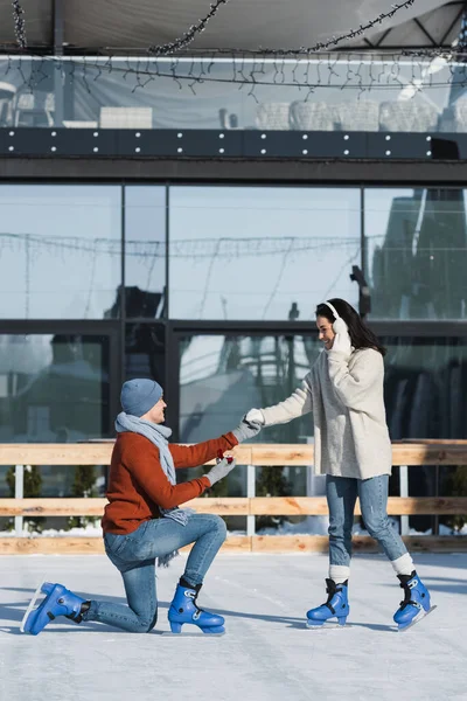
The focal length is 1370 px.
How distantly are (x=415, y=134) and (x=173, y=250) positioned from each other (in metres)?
2.85

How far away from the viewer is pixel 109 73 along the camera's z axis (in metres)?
14.6

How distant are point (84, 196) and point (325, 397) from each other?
7939mm

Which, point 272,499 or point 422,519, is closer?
point 272,499

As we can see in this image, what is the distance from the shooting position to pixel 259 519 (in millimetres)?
12828

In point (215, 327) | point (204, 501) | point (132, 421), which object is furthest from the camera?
point (215, 327)

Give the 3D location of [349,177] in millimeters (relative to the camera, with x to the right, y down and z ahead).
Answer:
(1241, -1852, 14586)

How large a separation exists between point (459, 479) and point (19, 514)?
4.02 metres

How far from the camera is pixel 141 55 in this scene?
14.9 meters

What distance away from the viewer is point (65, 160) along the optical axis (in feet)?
47.4

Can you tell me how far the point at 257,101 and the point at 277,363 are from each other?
2.81 meters

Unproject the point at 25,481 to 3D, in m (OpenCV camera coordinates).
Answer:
(-1.90, 1.20, 12.48)

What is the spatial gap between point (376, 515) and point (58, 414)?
25.4 feet

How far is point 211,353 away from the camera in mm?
14500

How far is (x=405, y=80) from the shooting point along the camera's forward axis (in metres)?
14.8

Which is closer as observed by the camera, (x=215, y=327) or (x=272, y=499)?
(x=272, y=499)

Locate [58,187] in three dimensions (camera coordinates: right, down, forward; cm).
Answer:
(-187, -174, 1459)

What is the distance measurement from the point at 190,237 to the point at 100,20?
3330 mm

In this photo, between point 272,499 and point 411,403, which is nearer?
point 272,499

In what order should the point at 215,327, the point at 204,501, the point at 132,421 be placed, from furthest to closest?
the point at 215,327
the point at 204,501
the point at 132,421

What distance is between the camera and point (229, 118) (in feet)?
47.6

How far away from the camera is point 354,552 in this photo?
1134 cm

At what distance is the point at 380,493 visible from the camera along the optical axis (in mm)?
6961
